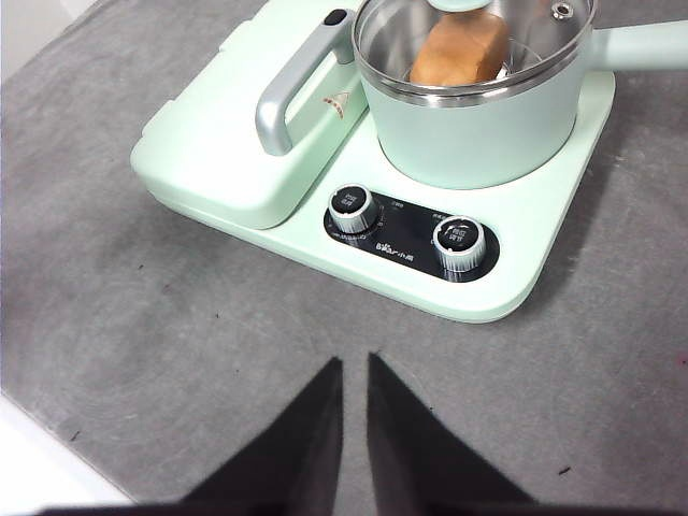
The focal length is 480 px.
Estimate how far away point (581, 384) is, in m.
0.319
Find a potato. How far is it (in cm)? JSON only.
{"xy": [459, 51], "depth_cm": 31.2}
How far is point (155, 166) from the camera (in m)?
0.409
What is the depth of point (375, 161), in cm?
39.7
